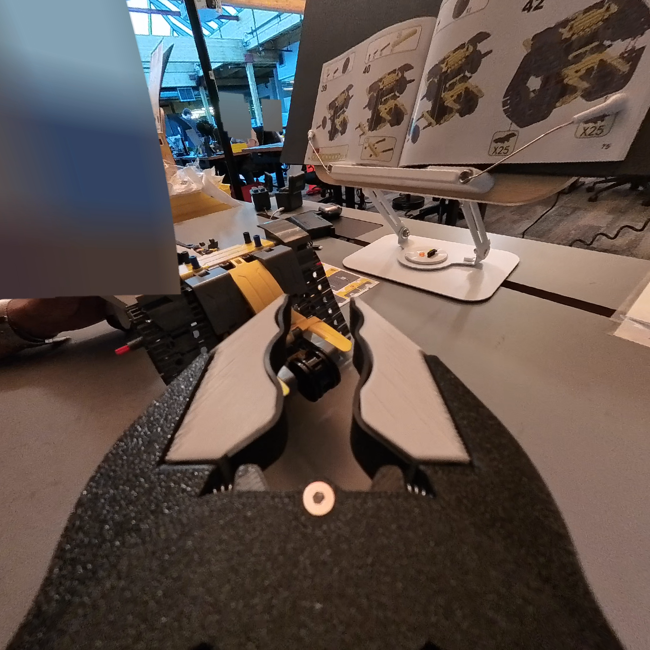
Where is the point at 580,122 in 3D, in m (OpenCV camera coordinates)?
(0.171, -0.136, 0.182)

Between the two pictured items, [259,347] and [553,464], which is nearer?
[259,347]

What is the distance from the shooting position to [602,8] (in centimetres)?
17.3

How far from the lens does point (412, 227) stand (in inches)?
22.06

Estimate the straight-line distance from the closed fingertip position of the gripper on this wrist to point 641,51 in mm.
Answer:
246

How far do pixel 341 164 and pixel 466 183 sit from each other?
174mm

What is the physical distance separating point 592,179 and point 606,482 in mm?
4587

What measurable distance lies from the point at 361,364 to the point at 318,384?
65 millimetres

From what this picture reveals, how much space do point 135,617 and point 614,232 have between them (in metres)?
3.153

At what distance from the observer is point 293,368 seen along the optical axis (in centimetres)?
17.1

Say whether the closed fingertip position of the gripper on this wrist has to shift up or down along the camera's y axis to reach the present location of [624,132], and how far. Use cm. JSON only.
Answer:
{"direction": "up", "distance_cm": 11.0}

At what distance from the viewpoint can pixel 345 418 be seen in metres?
0.219

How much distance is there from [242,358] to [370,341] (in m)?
0.046

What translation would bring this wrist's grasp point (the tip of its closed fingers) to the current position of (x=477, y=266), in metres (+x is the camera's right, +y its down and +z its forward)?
(0.218, -0.068, 0.236)

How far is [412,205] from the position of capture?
293.1cm

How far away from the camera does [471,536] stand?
47 mm

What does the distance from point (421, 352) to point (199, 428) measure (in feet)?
0.240

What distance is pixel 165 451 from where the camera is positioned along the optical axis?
6.4 centimetres

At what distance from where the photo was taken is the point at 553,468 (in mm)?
174

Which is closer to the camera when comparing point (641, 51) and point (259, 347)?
point (259, 347)

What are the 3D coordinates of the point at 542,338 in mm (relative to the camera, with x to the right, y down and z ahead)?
(213, 13, 267)

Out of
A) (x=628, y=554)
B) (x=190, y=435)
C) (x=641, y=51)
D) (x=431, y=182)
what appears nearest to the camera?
(x=190, y=435)

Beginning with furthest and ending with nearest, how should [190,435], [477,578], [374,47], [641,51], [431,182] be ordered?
[374,47] > [431,182] > [641,51] > [190,435] > [477,578]

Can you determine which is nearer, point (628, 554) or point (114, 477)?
point (114, 477)

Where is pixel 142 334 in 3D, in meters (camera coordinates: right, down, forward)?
(-0.111, 0.006, 0.166)

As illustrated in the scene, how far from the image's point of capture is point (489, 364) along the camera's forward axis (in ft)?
0.815

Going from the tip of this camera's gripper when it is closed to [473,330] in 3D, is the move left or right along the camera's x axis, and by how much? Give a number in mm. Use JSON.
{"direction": "right", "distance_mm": 155}
